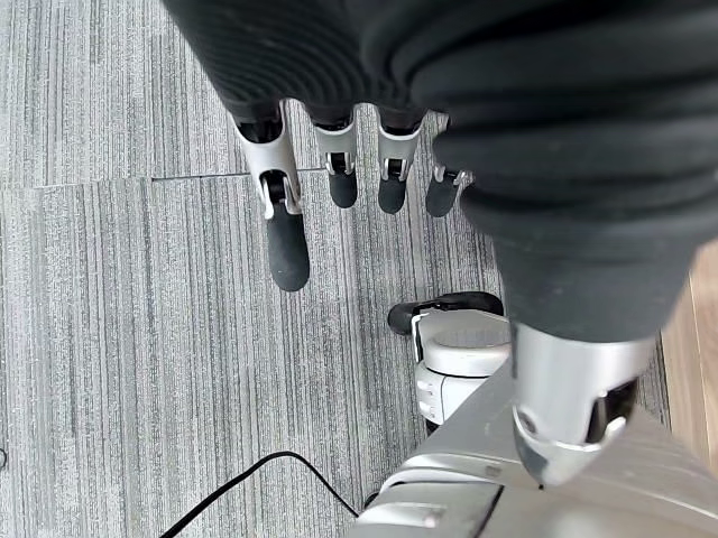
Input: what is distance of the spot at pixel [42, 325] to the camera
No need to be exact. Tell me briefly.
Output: It's 0.58 m away.
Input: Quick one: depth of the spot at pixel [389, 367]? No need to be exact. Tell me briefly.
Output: About 0.58 m.
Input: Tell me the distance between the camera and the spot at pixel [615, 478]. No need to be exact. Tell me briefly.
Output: Depth: 0.10 m.
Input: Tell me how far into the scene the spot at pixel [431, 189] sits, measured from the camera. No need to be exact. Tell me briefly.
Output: Depth: 0.17 m.
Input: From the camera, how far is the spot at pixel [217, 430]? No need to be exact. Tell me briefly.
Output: I'd say 0.57 m.
